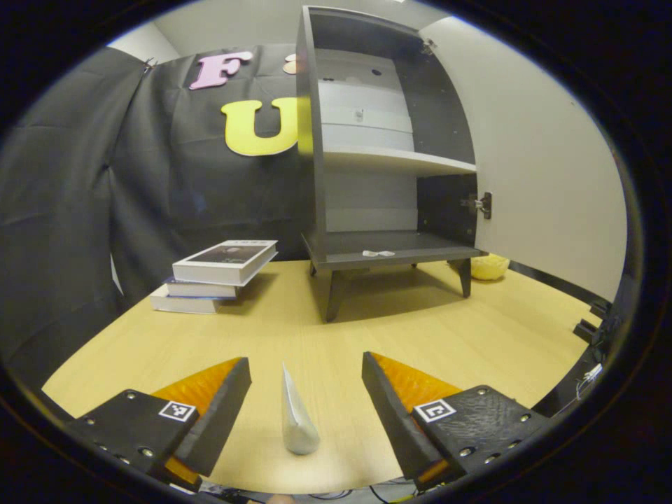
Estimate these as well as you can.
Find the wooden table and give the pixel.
432,337

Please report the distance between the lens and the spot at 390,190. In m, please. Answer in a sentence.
Seen from the camera, the spot at 390,190 lies at a depth of 0.668 metres.

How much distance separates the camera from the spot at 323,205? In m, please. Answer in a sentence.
The estimated depth of the spot at 323,205 from the camera is 0.357 metres.

